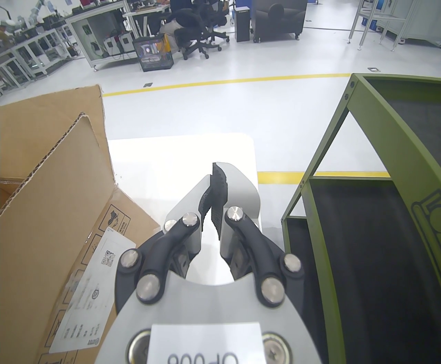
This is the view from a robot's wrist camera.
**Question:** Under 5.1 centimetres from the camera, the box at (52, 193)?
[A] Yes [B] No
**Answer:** B

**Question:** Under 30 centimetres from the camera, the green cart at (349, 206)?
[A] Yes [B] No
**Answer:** B

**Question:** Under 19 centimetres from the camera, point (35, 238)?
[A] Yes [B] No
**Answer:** A

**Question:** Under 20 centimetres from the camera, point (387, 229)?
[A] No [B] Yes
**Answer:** A

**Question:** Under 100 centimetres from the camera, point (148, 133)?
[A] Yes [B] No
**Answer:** B

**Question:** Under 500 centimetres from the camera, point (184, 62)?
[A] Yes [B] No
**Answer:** A

